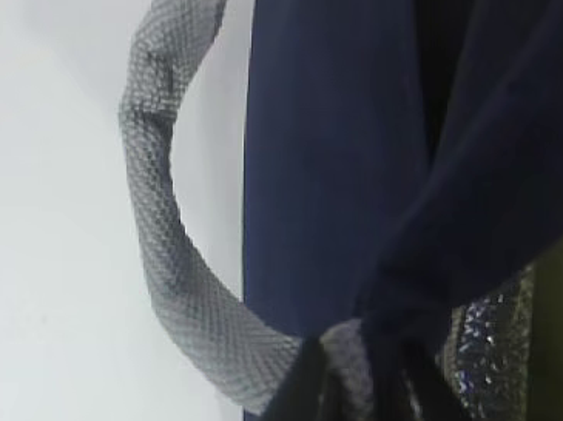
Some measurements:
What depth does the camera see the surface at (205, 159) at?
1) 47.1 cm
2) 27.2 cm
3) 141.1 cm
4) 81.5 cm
2
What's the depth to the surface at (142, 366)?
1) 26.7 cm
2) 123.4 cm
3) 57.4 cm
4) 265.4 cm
1
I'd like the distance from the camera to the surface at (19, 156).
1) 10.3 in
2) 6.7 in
1
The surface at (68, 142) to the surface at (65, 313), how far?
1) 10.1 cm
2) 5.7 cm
2
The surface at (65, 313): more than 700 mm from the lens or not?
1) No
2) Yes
1
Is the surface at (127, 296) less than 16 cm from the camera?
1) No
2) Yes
1
